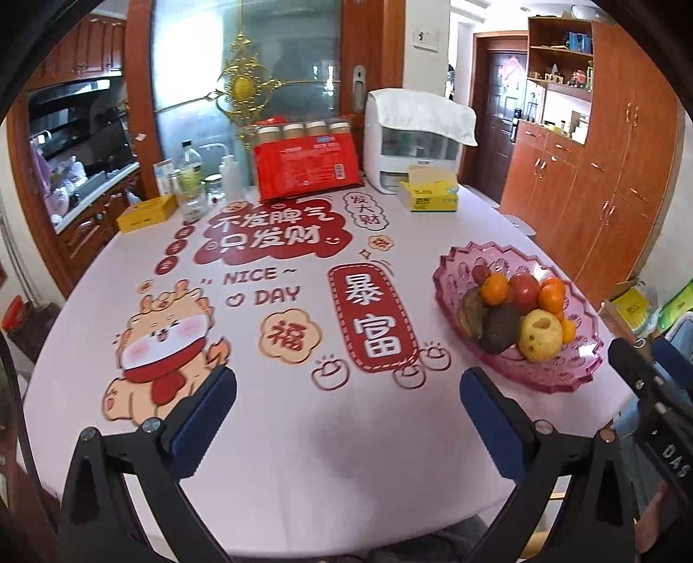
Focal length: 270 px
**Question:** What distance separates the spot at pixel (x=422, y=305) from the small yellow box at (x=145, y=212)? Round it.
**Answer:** 75 cm

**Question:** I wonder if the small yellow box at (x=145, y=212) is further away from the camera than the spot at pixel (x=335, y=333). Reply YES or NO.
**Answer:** YES.

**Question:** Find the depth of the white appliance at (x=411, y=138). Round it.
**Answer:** About 60 cm.

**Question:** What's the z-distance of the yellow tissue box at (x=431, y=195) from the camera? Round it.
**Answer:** That's 59 cm.

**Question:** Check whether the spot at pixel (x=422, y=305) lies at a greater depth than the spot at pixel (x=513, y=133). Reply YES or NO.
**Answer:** NO.

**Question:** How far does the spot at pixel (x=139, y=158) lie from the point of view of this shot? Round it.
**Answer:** The spot at pixel (x=139, y=158) sits about 59 cm away.

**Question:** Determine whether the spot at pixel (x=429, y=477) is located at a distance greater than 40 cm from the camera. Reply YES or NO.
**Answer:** NO.

